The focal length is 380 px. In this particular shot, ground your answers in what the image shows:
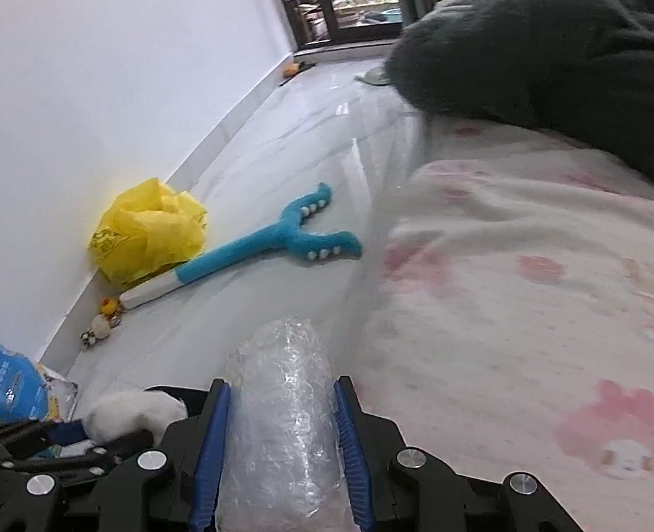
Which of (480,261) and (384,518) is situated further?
(480,261)

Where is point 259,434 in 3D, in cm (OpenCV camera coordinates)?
(-1.6, 4.3, 8.9)

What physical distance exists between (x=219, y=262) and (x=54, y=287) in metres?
0.446

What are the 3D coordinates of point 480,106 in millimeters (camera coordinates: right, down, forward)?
(146, -149, 315)

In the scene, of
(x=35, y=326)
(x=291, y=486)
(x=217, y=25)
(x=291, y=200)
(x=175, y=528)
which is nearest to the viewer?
(x=175, y=528)

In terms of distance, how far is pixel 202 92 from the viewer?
131.8 centimetres

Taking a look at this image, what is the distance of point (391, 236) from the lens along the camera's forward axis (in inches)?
10.77

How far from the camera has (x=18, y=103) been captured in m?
0.628

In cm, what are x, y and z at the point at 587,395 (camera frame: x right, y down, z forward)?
(12.4, 5.7, 13.9)

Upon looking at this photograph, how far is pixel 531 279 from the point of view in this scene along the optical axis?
19.5 cm

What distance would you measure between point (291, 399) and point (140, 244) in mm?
911

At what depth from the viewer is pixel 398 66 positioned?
1.129ft

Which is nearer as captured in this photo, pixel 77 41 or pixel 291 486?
pixel 291 486

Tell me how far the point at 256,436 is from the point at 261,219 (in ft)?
3.255

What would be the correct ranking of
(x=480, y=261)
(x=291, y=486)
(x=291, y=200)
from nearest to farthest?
(x=291, y=486) < (x=480, y=261) < (x=291, y=200)

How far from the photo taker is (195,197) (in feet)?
4.069

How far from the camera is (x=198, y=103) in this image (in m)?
1.303

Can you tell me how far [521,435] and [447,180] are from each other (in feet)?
0.606

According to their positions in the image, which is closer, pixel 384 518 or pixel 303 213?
pixel 384 518

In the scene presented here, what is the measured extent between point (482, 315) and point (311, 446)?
135 mm

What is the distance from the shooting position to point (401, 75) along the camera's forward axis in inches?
13.70

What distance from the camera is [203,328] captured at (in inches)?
32.23

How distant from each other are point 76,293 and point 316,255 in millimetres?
647
